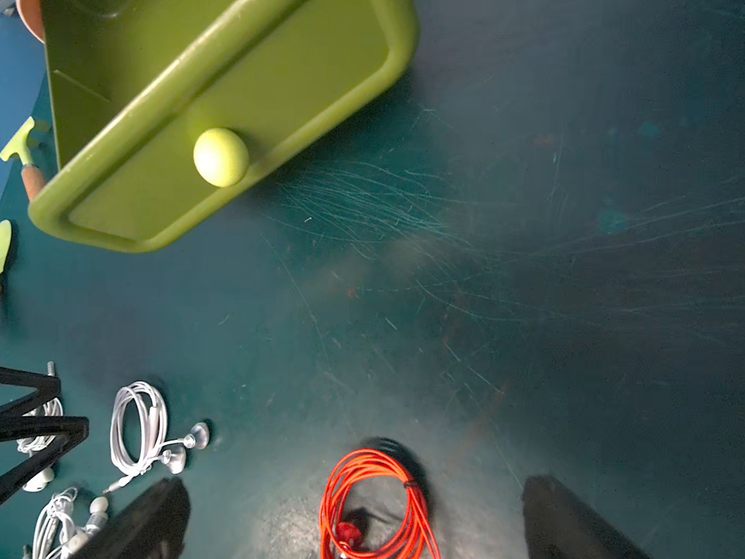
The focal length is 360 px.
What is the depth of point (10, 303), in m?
0.471
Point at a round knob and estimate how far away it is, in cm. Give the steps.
Position in the image: (218, 153)
Endpoints: (201, 176), (240, 138)
Size in the image = sqrt((240 - 201)**2 + (176 - 138)**2) = 54 px
Physical size ~ 2.4 cm
Distance = focal length * physical size / size in the image = 360 * 2.4 / 54 = 16.0 cm
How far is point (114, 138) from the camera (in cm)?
15.5
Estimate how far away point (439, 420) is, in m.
0.192
